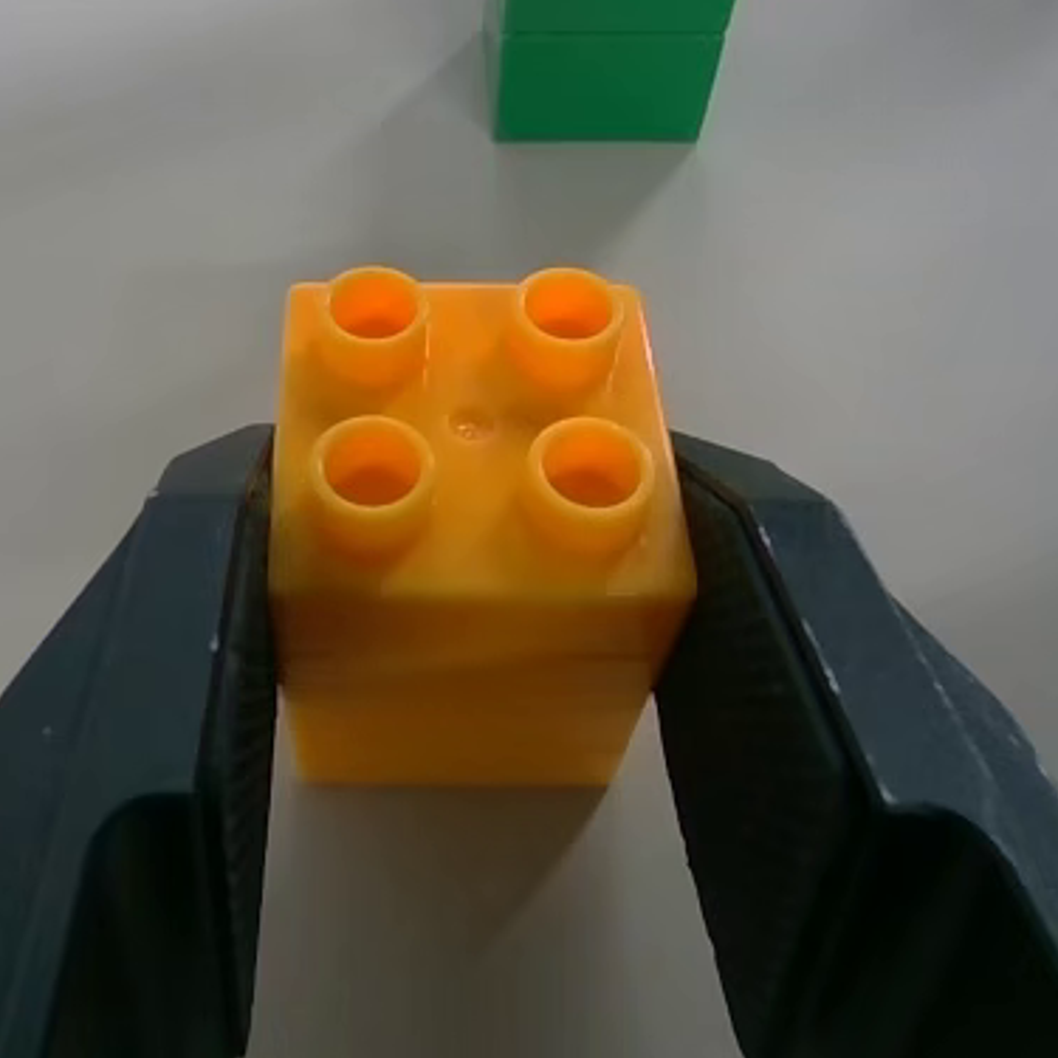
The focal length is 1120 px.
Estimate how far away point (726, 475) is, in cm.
8.1
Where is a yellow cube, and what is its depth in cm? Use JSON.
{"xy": [472, 565], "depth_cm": 7.9}
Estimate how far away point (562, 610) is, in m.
0.078
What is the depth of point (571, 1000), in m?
0.090
